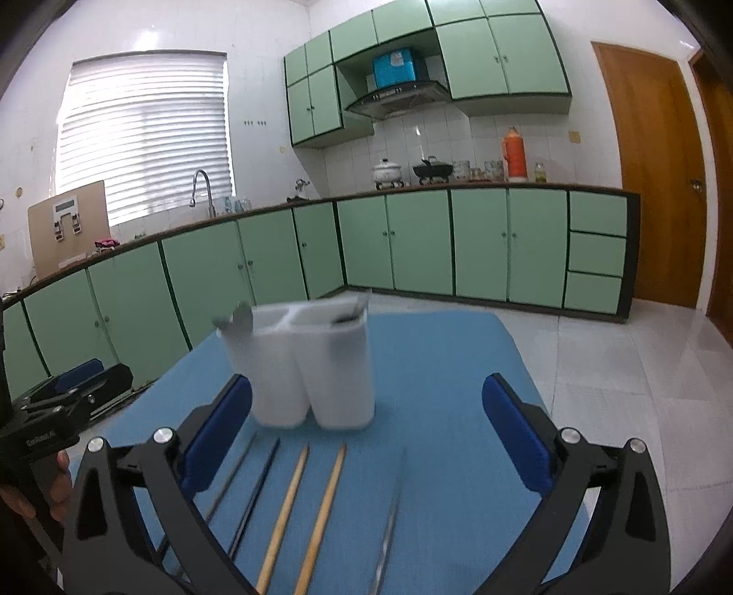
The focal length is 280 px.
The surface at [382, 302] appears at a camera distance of 80.0in.
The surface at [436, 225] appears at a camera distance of 67.9in.
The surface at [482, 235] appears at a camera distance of 61.8in.
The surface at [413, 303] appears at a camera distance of 76.3in.
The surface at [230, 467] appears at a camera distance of 8.9in.
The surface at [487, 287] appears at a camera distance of 65.8in.
